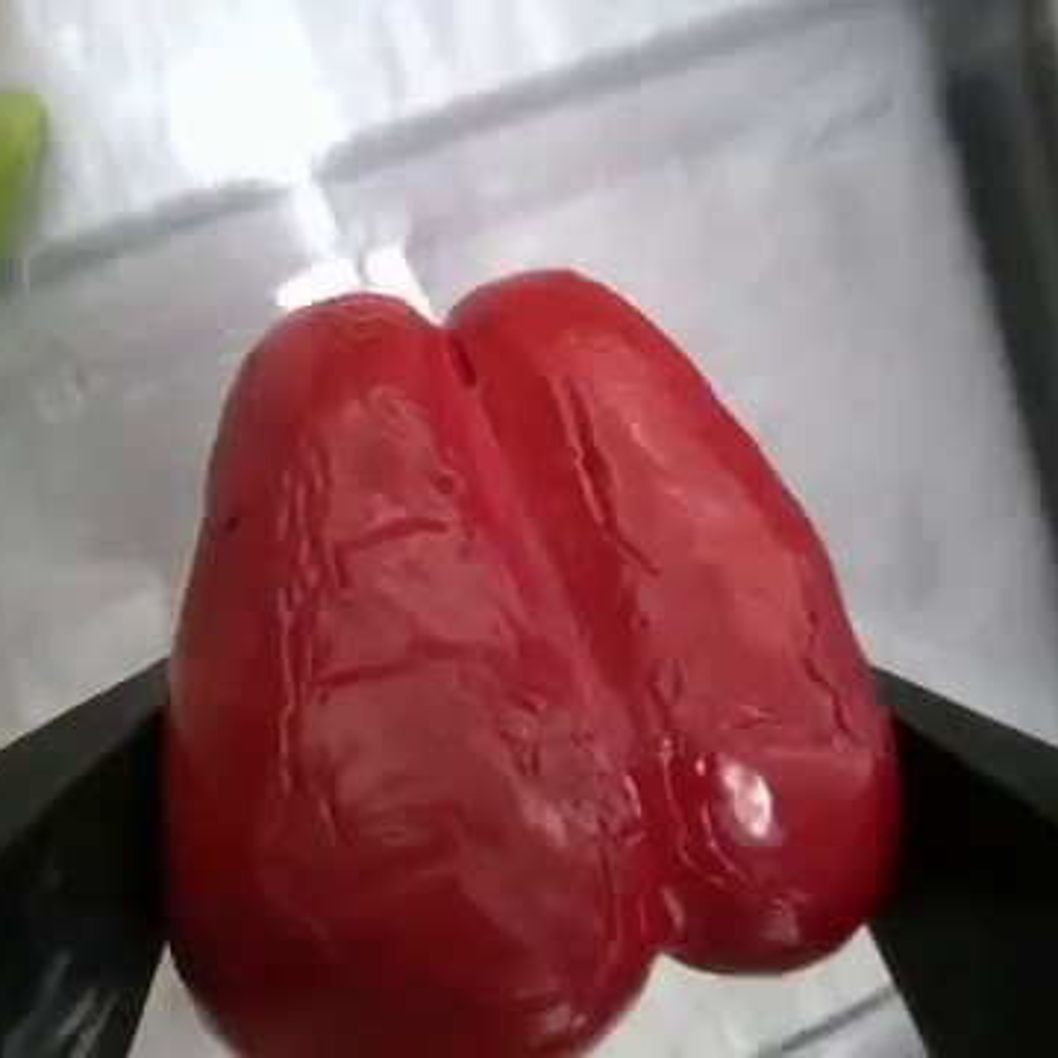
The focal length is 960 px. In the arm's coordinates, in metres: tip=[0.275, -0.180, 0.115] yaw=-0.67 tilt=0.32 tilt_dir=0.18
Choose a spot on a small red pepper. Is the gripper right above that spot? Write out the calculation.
Small red pepper: pixel (527, 662)
Going straight down, the gripper lands at: (504, 699)
Gap right in the image: about -0.009 m, after correcting for the viewing angle (in raw pixels, the point is right of the landing spot)
Gap up in the image: about 0.012 m
Image right, in the arm's axes = (cos(yaw), sin(yaw)) = (cos(-0.67), sin(-0.67)) = (0.784, -0.621)
Image up, in the arm's axes = (-sin(yaw), cos(yaw)) = (0.621, 0.784)
Move = gap right * image right + gap up * image up = -0.009 * (0.784, -0.621) + 0.012 * (0.621, 0.784) = (0.000, 0.015) m
Target = tip + move = (0.275, -0.180) + (0.000, 0.015) = (0.275, -0.165) m
Length of the move = sqrt(0.000^2 + 0.015^2) = 0.015 m
Lined up (within 0.02 m)? 0.015 < 0.02, so yes
